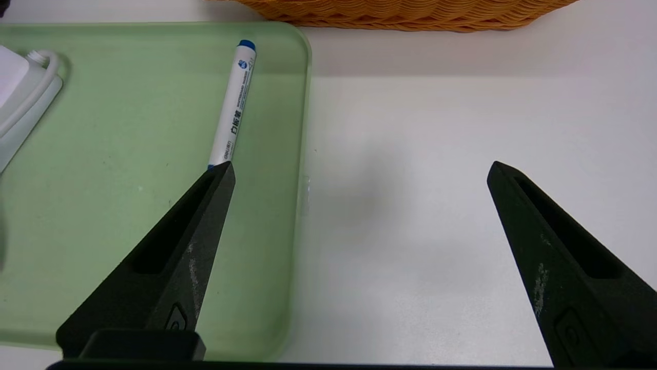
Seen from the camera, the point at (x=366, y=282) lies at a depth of 24.6 cm.
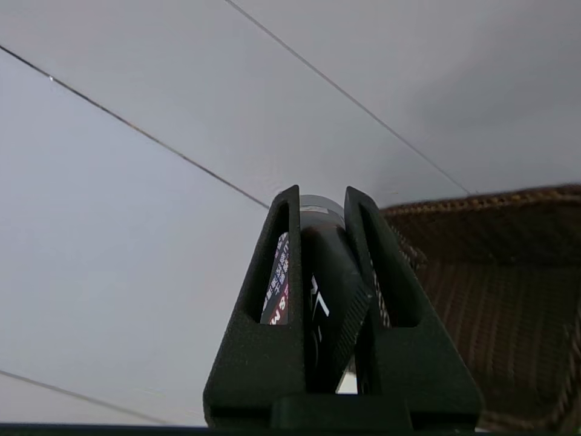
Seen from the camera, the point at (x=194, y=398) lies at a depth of 66.2 cm.
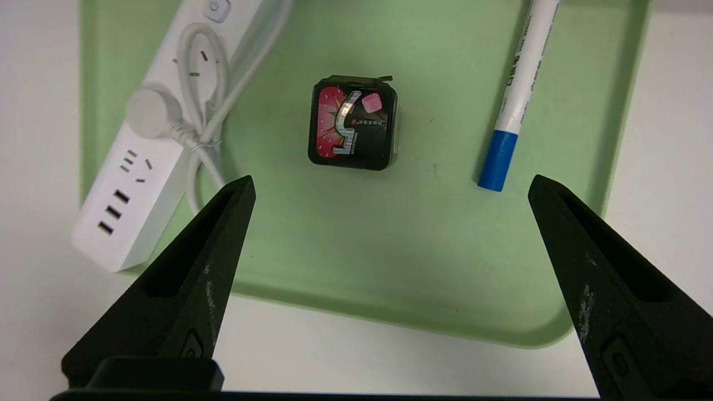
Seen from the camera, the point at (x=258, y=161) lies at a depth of 27.3 cm.
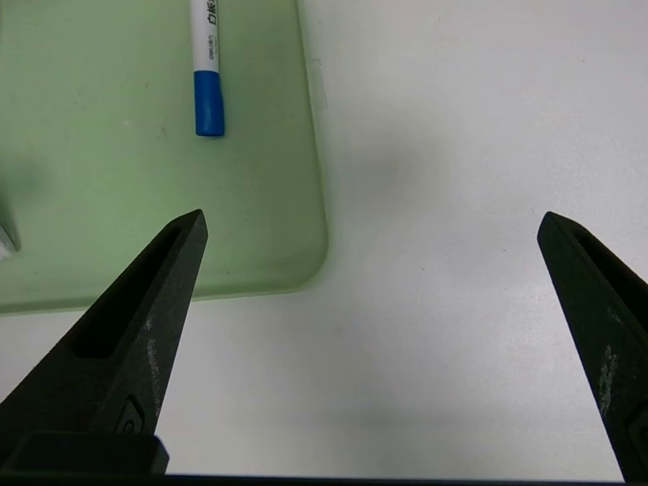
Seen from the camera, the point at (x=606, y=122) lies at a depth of 24.0 cm.
